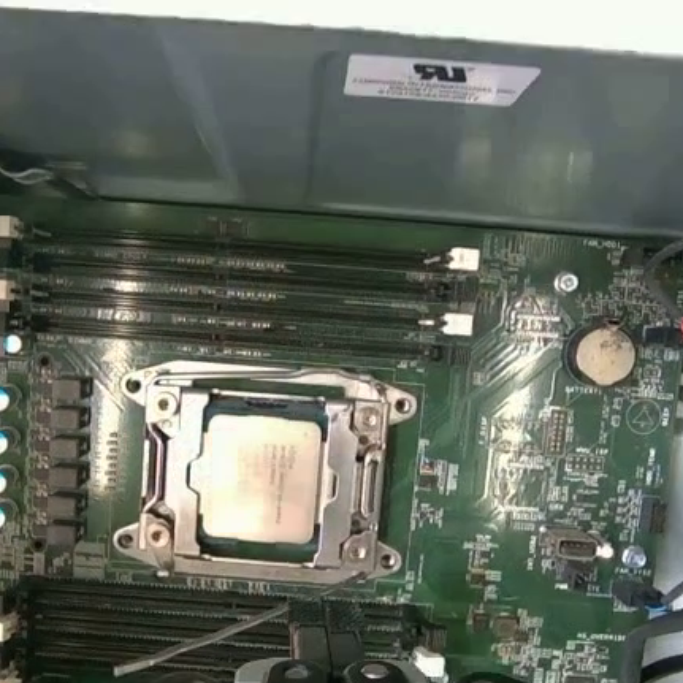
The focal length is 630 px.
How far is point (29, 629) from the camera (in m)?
0.223
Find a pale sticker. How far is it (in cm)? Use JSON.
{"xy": [473, 83], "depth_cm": 10.3}
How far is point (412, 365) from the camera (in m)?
0.221
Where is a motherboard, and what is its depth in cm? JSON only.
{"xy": [167, 420], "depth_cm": 22.1}
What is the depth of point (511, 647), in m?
0.229
